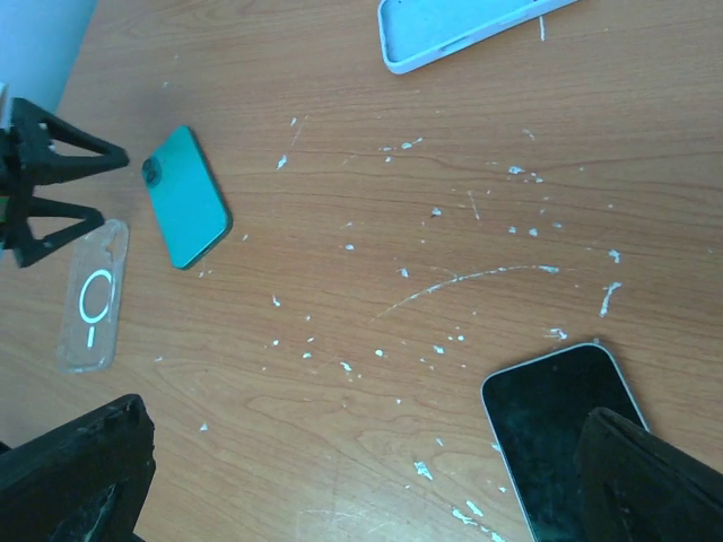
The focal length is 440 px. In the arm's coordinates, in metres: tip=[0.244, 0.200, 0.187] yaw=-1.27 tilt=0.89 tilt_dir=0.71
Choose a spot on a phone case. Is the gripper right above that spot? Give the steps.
Phone case: at (420, 31)
Going straight down, the gripper lands at: (508, 413)
Offset right in the picture ≈ -0.035 m
Offset up in the picture ≈ 0.279 m
Picture right, in the arm's axes = (cos(yaw), sin(yaw)) = (cos(-1.27), sin(-1.27)) = (0.296, -0.955)
Picture up, in the arm's axes = (-sin(yaw), cos(yaw)) = (0.955, 0.296)
Move = offset right · picture right + offset up · picture up = -0.035 · (0.296, -0.955) + 0.279 · (0.955, 0.296) = (0.256, 0.116) m
New position = tip + move = (0.244, 0.200) + (0.256, 0.116) = (0.500, 0.316) m
Distance to move = √(0.256² + 0.116²) = 0.281 m
Lined up (within 0.02 m)? 0.281 ≥ 0.02, so no
